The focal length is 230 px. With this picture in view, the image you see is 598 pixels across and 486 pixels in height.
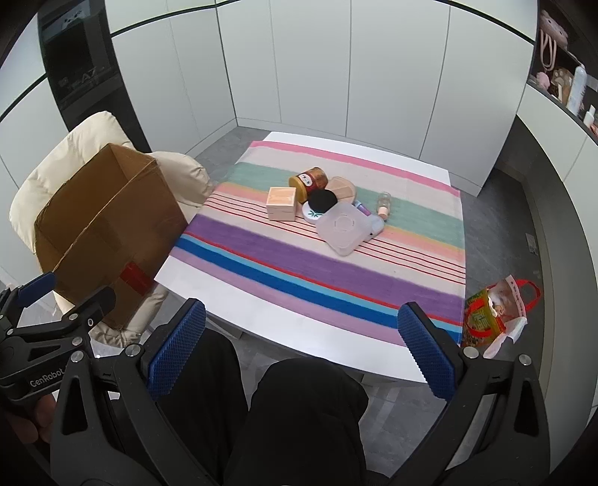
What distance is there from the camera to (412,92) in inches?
35.27

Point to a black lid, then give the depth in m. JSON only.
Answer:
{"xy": [320, 206], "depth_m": 0.434}

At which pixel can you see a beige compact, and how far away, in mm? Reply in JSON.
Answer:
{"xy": [341, 187], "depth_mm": 434}

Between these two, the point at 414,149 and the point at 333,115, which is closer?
the point at 414,149

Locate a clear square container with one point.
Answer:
(346, 228)

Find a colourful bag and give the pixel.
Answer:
(493,314)

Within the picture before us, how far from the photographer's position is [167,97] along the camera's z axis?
1.01 metres

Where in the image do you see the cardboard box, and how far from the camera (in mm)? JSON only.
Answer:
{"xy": [107, 228], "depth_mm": 275}

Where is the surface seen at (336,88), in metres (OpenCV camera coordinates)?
(0.207, -0.824, 1.088)

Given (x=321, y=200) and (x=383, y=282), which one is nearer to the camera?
(x=383, y=282)

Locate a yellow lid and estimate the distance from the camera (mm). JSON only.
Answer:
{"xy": [298, 188], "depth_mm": 445}

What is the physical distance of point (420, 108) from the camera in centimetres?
94.0

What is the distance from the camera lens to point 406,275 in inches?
14.41

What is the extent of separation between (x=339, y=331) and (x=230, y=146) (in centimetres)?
149.5

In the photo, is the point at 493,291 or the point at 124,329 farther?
the point at 493,291

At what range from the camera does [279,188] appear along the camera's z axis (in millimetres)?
438

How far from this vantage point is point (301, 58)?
40.21 inches

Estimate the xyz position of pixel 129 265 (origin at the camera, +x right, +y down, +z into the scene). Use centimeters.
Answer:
(-32.3, 5.6, 34.6)

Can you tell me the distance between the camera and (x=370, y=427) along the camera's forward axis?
545 millimetres

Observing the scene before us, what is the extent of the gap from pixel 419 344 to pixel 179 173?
0.59 m

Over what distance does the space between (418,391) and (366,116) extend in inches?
52.98

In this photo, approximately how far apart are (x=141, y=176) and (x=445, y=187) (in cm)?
66.3

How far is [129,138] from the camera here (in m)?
0.92
